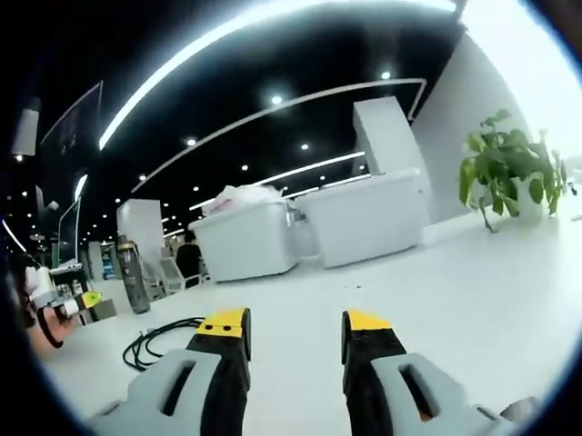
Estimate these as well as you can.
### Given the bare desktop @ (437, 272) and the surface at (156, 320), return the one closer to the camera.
The bare desktop @ (437, 272)

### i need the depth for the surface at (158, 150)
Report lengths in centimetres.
269 cm

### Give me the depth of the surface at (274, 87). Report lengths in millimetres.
2260 mm

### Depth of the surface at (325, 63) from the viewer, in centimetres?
191 cm

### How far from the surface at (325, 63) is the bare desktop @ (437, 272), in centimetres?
271 cm

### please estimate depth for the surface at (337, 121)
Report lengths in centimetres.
349 cm

